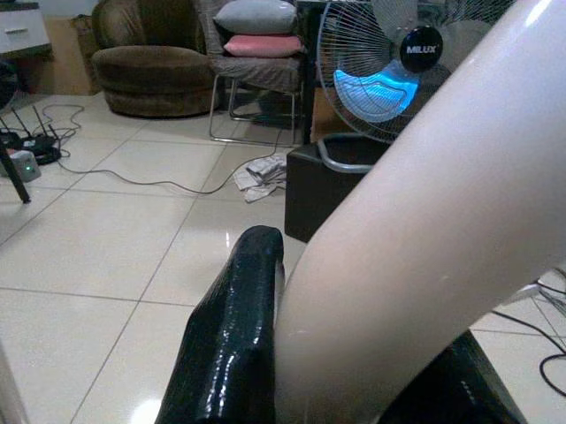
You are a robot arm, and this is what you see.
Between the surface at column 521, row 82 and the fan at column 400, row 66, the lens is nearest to the surface at column 521, row 82.
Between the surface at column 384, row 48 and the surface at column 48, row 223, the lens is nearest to the surface at column 384, row 48.
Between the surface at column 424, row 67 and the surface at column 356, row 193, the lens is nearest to the surface at column 356, row 193.
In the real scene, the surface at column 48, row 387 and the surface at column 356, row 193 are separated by 0.871 meters, point to point.
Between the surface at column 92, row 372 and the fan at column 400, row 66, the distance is 0.906 meters.
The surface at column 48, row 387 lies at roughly 0.702 meters from the camera.
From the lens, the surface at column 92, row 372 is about 0.729 meters away.
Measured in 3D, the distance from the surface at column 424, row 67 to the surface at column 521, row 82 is 0.783 meters.
